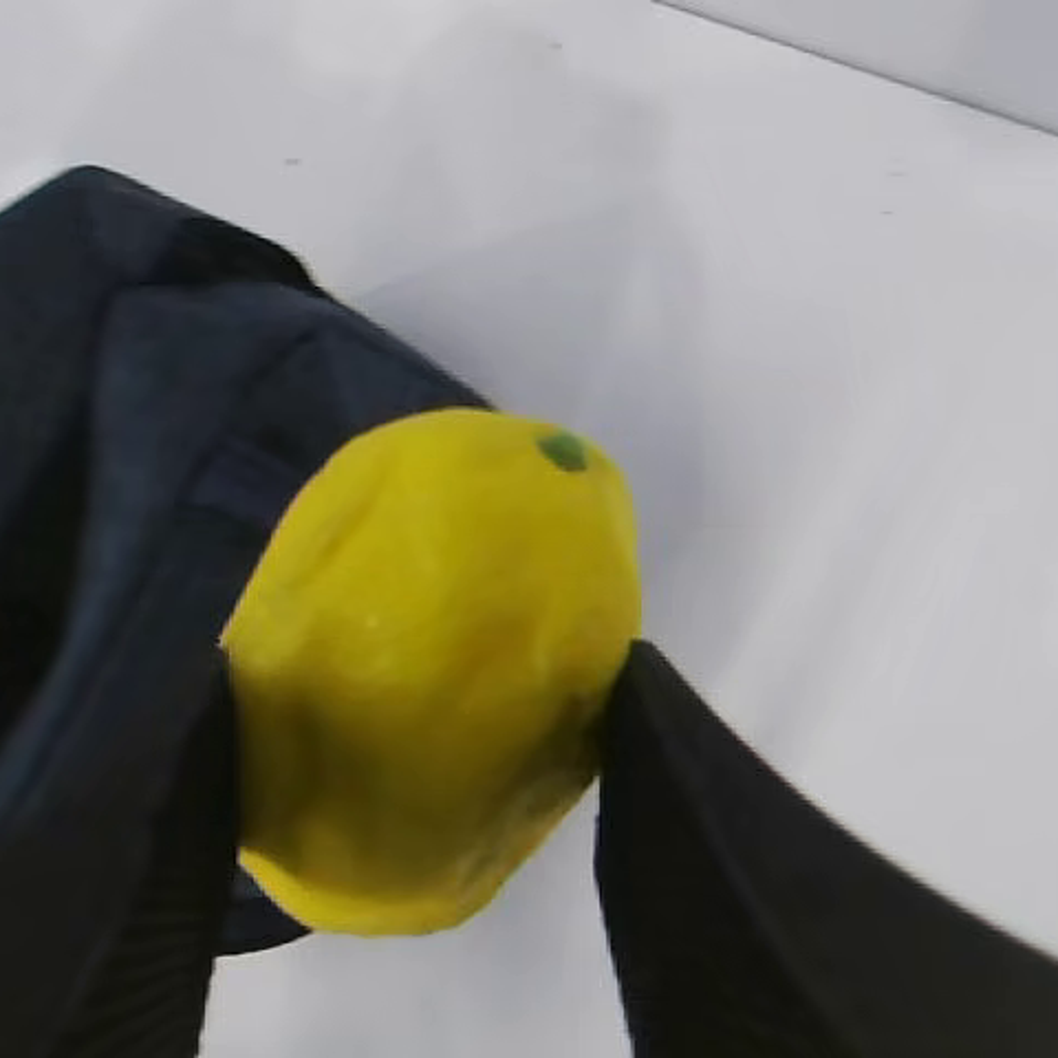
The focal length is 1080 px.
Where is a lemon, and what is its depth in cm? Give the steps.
Position in the image: (441, 664)
Edge pixels: (335, 932), (500, 413)
Apparent span = √((500 - 335)² + (932 - 413)²) = 545 px
Real span ≈ 6.0 cm
Distance = focal length × real span / apparent span = 1080 × 6.0 / 545 = 11.9 cm
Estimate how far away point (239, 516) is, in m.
0.29
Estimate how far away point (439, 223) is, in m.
0.46
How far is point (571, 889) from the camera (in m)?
0.39
